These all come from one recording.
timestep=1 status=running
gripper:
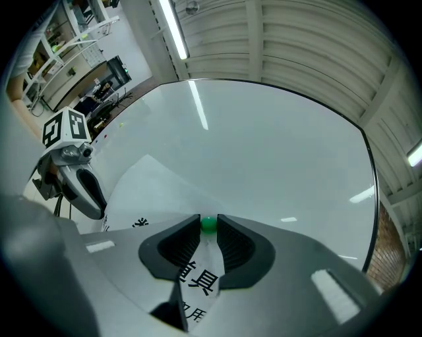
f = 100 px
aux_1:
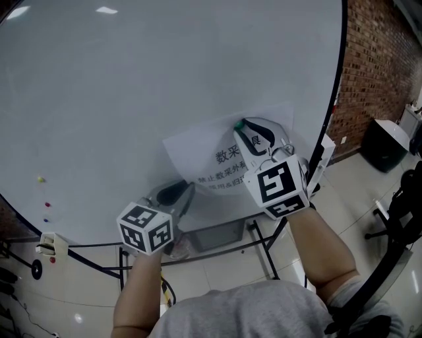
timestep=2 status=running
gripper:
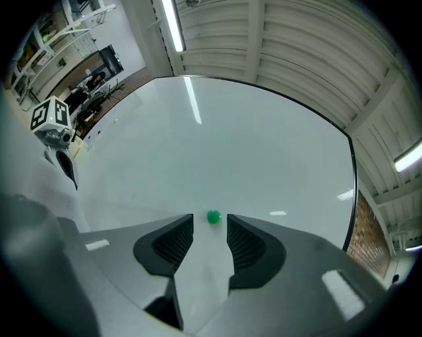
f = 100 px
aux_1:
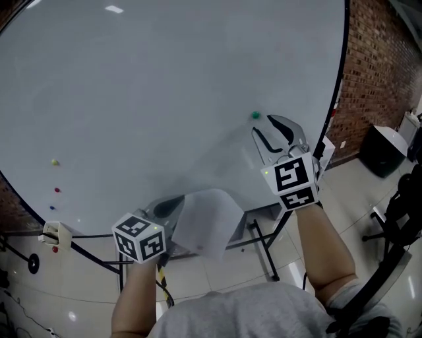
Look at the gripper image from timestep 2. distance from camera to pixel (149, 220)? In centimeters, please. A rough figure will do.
Roughly 13 centimetres from the viewpoint.
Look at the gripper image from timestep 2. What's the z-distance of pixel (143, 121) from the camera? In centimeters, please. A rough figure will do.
It's about 25 centimetres away.
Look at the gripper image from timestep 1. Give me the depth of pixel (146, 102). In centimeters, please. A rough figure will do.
Pixel (146, 102) sits about 40 centimetres away.
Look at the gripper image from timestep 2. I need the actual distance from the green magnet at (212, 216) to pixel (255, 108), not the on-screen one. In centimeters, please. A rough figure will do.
It's about 25 centimetres.
